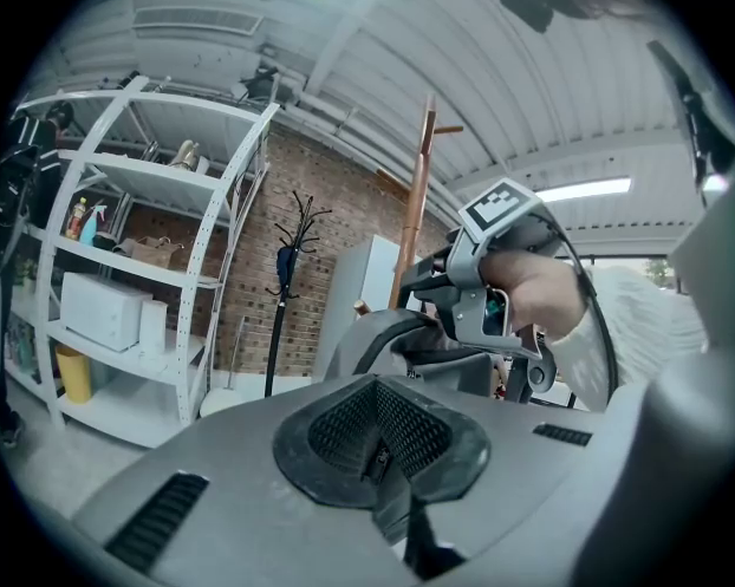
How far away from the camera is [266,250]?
127.5 centimetres

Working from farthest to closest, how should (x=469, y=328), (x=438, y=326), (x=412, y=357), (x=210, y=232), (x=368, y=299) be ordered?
(x=368, y=299), (x=210, y=232), (x=438, y=326), (x=412, y=357), (x=469, y=328)

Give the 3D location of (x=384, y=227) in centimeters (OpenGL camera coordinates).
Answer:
(18.7, 72.6, -187.1)

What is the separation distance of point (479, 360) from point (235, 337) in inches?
60.05

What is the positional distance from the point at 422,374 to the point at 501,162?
2137mm

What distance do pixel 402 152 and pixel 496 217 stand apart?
179.2 centimetres

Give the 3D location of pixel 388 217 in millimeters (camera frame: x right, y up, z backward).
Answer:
(231, 849, -1892)

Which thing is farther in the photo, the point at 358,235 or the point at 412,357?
the point at 358,235

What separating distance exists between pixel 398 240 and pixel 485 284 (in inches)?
77.25

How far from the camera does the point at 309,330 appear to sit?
1495 mm

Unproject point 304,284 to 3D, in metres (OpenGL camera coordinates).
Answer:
(-0.534, 0.079, -1.457)

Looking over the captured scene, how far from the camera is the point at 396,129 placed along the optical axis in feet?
4.732

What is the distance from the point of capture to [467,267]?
13.9 cm

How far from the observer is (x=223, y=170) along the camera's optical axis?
975mm

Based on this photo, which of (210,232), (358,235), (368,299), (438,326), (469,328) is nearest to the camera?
(469,328)

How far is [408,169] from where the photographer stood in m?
1.622

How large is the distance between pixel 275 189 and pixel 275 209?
18.1cm

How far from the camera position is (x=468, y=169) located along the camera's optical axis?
172.9 cm

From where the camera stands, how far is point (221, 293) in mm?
1036

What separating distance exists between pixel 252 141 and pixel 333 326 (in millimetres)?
1207

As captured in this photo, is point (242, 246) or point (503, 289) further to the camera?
point (242, 246)

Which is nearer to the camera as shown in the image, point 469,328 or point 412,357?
point 469,328

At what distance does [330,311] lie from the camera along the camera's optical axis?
1.382 meters
